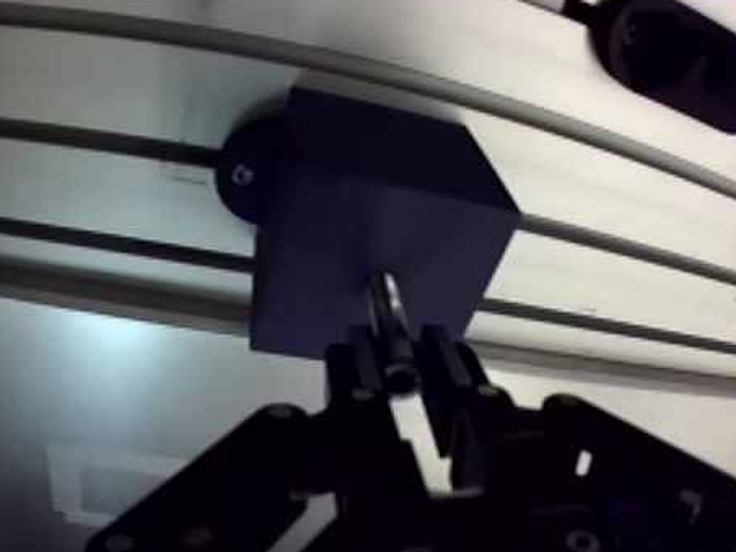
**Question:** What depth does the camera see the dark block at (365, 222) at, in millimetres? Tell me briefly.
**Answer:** The camera sees the dark block at (365, 222) at a depth of 191 mm.

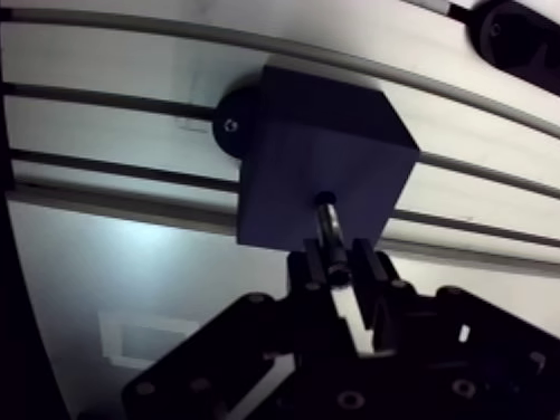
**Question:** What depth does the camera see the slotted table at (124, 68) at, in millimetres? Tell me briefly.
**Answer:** The camera sees the slotted table at (124, 68) at a depth of 229 mm.

